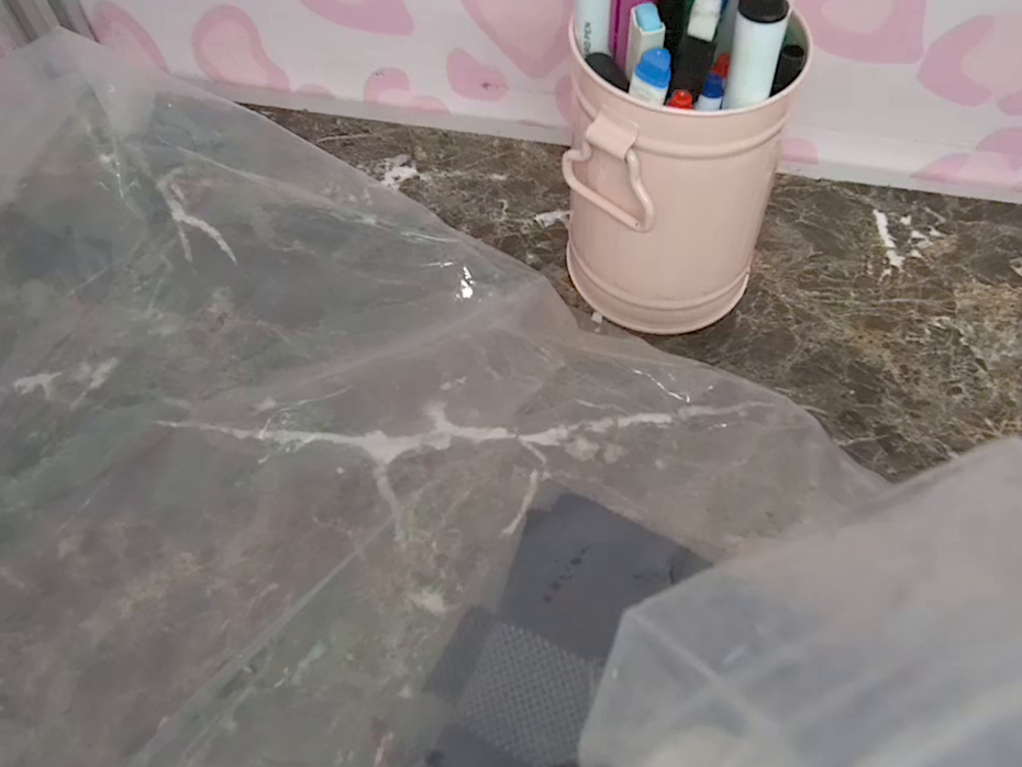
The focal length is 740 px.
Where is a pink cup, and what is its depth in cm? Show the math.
Position in the image: (669, 175)
Endpoints: (567, 184), (771, 184)
Span in pixels = 771 - 567 = 204 px
Physical span ≈ 8.3 cm
Depth = focal length · physical span / span in pixels = 740 · 8.3 / 204 = 30.1 cm
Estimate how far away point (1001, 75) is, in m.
0.388
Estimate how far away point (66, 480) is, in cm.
30.2
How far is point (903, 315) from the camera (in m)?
0.359
